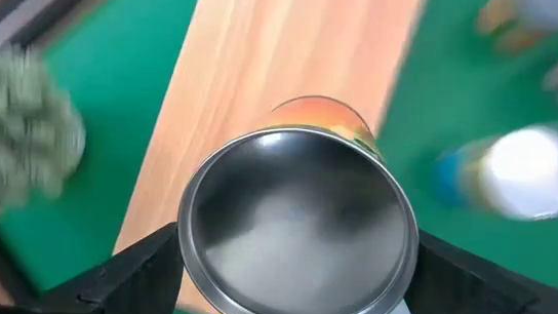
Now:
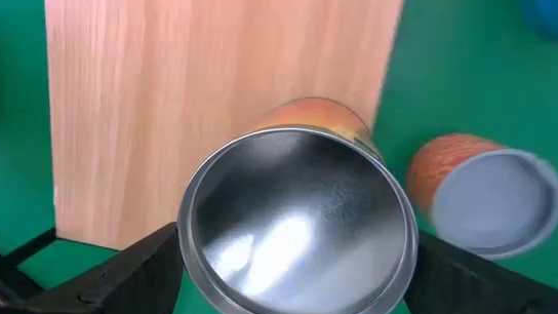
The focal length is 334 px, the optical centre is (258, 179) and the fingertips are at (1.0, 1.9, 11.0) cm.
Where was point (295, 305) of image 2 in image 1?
[294, 304]
